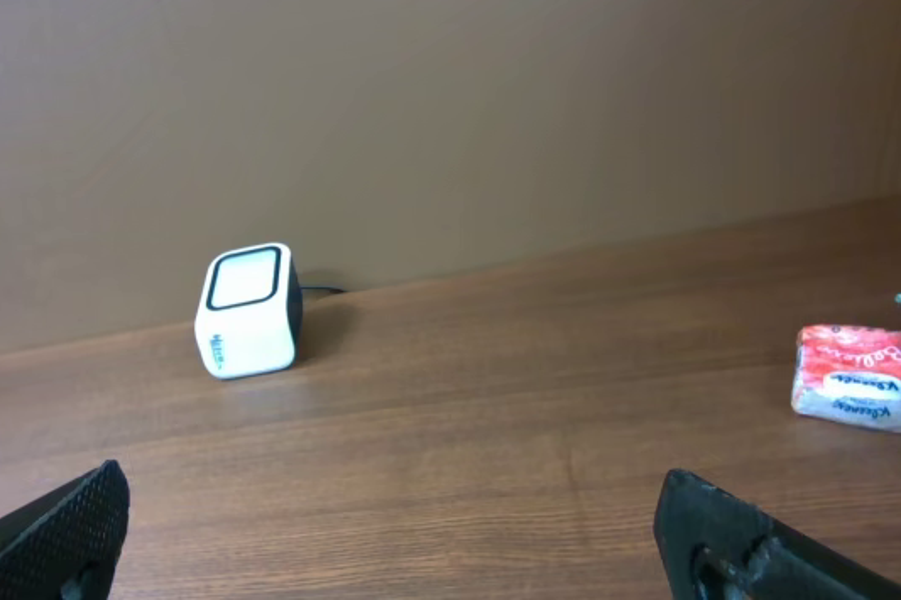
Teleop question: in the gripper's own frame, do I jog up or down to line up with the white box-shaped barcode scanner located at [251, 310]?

down

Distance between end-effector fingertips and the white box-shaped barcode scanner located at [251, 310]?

17.1 in

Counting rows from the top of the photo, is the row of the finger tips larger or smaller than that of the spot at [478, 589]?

smaller

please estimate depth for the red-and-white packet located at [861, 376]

12.9 in

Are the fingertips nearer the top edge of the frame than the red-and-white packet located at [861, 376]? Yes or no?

no

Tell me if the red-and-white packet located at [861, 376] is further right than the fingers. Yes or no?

yes

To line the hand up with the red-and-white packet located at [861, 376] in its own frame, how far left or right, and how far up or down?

right 11.1 in, then down 4.3 in

